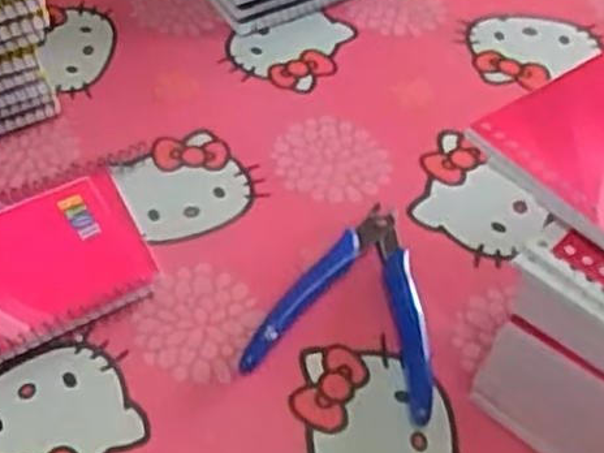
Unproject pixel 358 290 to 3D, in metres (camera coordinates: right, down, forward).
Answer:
(0.026, 0.031, 0.468)

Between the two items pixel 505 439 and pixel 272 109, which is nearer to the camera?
pixel 505 439

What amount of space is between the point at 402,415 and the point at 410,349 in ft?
0.11

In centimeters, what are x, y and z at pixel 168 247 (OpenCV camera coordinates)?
(-7.0, 1.1, 48.6)

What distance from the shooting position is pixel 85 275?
453mm

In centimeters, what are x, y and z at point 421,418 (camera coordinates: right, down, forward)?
(5.1, 8.4, 43.0)

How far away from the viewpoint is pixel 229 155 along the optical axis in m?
0.53

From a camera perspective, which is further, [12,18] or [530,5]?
[530,5]

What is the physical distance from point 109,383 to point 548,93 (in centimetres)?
23.1

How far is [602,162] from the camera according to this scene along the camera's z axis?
35.3cm

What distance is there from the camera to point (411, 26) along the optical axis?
23.94 inches

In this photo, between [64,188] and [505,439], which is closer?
[505,439]

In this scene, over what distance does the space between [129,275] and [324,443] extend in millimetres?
123

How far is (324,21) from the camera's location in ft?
2.00

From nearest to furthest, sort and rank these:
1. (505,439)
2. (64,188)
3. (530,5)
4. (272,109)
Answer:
(505,439) → (64,188) → (272,109) → (530,5)

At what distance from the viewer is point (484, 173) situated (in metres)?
0.53

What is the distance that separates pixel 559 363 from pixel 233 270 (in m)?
0.16

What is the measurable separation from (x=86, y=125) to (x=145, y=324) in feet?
0.48

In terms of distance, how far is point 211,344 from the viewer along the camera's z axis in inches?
17.61

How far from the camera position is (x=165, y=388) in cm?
43.2

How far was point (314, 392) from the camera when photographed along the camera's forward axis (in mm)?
434

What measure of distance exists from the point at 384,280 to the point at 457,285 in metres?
0.04

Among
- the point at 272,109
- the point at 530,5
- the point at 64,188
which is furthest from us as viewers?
the point at 530,5
